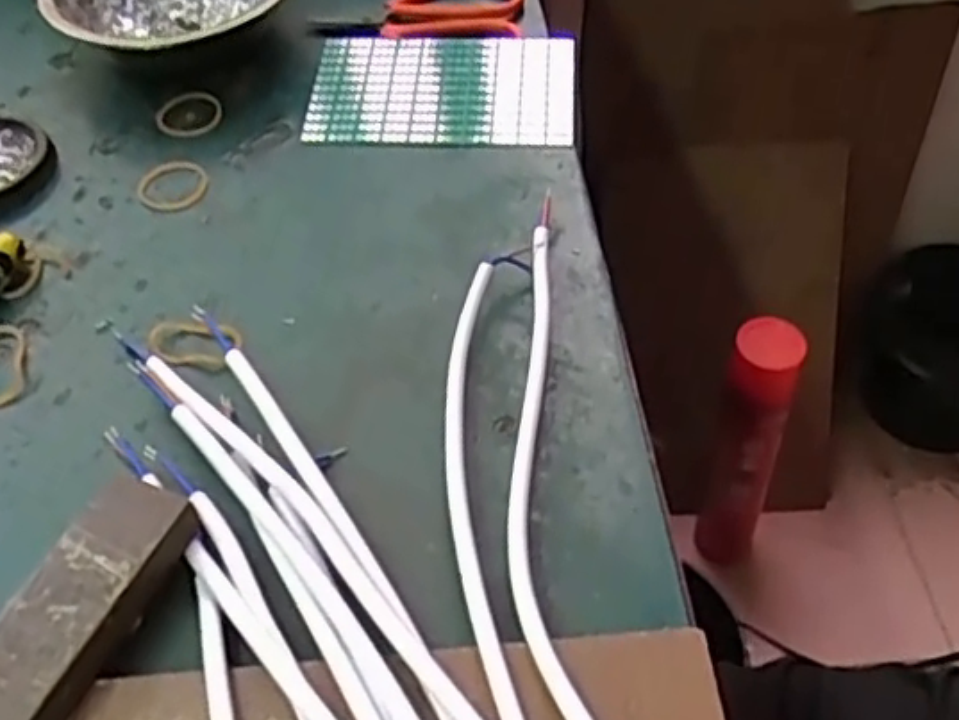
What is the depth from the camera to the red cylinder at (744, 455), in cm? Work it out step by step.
Edges: (779, 317), (710, 562)
Actual size across the view ~ 25.3 cm
Apparent size = sqrt((779 - 710)**2 + (562 - 317)**2) = 255 px
Focal length ~ 990 px
Depth = focal length * actual size / apparent size = 990 * 25.3 / 255 = 98.2 cm
